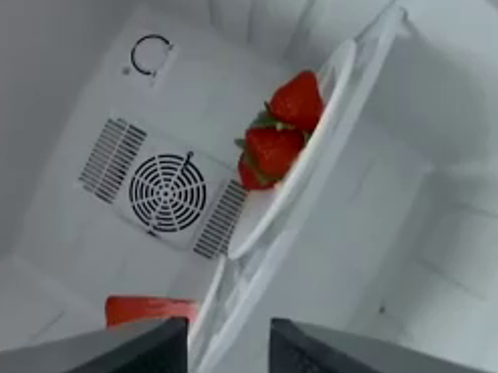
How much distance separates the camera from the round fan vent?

around 31.6 cm

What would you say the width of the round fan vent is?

around 8.1 cm

